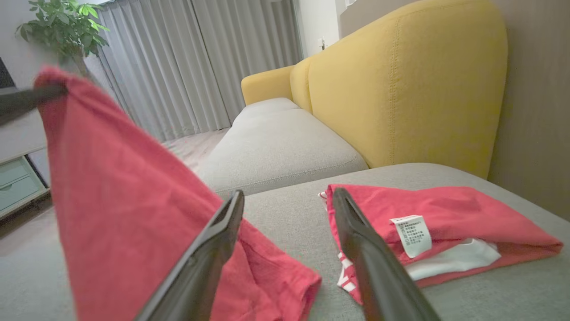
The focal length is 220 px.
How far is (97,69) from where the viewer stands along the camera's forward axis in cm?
306.7

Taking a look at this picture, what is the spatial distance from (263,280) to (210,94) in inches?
146.96

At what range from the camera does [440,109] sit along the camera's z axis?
497 millimetres

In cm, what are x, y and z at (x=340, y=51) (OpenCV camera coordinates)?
(20.1, -46.0, 78.6)

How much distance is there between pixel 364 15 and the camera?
1.18 metres

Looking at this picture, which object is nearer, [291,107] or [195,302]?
[195,302]

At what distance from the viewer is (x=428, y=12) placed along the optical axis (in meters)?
0.45

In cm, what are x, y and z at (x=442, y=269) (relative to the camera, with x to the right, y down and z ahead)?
(14.3, 8.4, 19.5)

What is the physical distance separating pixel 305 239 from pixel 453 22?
21.39 inches

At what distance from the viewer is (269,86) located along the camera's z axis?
264.8 centimetres

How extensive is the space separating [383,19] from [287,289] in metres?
0.64

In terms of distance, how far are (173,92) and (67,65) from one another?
1273 mm

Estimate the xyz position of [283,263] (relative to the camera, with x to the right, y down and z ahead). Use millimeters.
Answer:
(-1, 88, 225)

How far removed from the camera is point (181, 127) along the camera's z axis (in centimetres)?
365.3

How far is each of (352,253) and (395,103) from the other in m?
0.53

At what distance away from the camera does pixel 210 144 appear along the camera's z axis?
8.954ft

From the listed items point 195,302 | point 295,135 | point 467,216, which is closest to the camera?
point 195,302

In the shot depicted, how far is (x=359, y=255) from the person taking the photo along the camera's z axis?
0.08m

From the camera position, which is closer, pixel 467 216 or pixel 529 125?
pixel 467 216

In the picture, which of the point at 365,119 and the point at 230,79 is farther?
the point at 230,79

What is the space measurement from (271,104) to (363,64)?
1.57 m

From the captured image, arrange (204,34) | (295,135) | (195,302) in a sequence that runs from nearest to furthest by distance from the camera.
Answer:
(195,302), (295,135), (204,34)

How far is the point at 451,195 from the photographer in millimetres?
260
